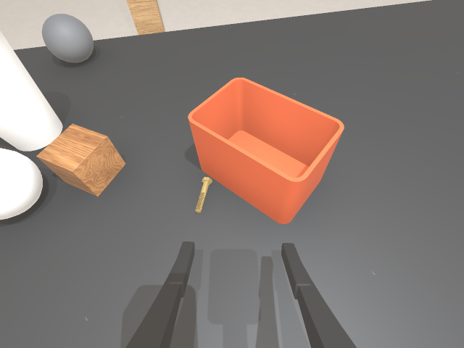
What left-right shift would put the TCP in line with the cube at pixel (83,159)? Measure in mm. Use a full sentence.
Compared with the fingertips, the cube at pixel (83,159) sits off to the side by 119 mm left.
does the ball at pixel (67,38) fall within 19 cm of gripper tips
no
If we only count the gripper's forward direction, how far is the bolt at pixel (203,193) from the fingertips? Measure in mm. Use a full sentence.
In the pointing direction, the distance still to close between the jaws and the bolt at pixel (203,193) is 70 mm.
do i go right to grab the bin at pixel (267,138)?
yes
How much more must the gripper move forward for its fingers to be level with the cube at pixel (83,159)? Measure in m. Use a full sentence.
Looking down the gripper's axis, the fingertips are behind the cube at pixel (83,159) by 0.063 m.
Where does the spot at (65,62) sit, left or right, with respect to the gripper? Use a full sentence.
The side of the gripper that the spot at (65,62) is on is the left.
